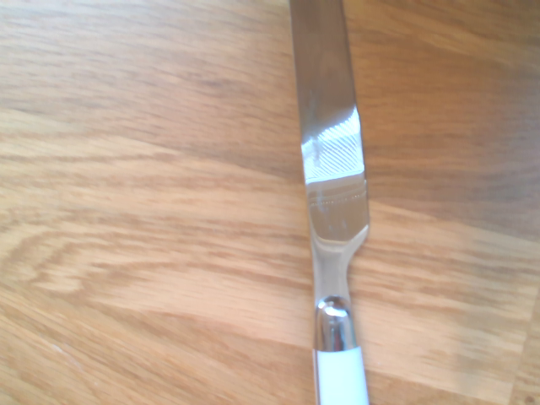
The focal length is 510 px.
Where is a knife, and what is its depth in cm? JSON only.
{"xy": [333, 169], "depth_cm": 14.4}
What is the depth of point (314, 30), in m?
0.143
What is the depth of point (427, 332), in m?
0.146
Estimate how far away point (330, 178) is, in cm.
14.4
